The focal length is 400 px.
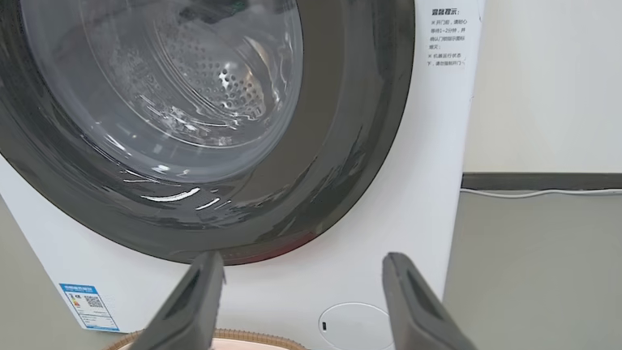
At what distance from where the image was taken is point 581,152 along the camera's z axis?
1.075m

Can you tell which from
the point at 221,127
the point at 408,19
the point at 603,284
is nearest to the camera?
the point at 408,19

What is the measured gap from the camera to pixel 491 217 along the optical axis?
101.3 centimetres

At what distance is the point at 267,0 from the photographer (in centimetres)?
42.1

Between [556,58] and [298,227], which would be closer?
[298,227]

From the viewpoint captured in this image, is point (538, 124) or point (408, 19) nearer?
point (408, 19)

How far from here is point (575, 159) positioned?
3.565ft

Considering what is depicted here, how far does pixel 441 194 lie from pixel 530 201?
751 mm

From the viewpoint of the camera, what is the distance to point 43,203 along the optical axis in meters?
0.557

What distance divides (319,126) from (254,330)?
37.9cm

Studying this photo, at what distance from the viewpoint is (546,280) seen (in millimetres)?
799

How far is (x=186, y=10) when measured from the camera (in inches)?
17.81

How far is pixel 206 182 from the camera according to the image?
1.583ft

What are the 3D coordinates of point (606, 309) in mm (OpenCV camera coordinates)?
(554, 250, 717)

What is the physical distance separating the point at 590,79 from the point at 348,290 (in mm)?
839

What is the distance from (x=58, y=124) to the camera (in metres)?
0.487

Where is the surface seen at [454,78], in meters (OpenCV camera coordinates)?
(0.137, -0.091, 0.398)

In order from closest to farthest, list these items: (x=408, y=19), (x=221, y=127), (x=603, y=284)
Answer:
(x=408, y=19) < (x=221, y=127) < (x=603, y=284)

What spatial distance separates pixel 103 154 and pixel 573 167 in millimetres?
1141

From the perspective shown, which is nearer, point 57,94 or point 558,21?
point 57,94

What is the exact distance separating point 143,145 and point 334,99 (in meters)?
0.260

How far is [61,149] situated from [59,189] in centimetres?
5.3

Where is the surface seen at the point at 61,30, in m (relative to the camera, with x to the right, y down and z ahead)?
(-0.286, -0.166, 0.465)
